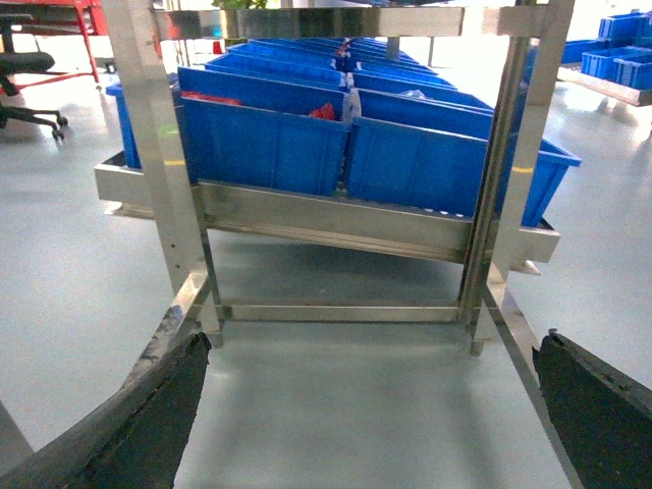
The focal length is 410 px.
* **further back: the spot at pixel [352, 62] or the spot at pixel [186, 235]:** the spot at pixel [352, 62]
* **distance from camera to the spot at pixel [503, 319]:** 28 inches
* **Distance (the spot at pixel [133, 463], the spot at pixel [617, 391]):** 4 inches
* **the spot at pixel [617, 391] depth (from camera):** 3 inches
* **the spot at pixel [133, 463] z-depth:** 3 inches
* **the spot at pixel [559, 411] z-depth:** 4 inches
